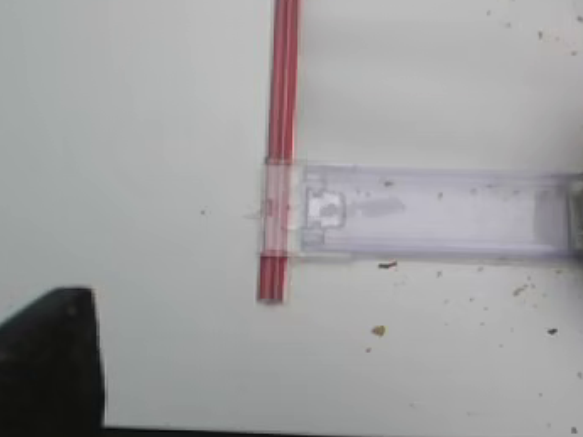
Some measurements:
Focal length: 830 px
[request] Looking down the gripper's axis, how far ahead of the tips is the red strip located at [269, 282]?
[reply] approx. 7.0in
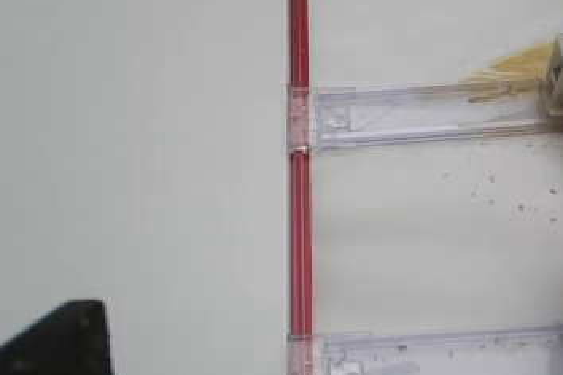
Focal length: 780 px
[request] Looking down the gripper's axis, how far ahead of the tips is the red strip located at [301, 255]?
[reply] approx. 8.8in
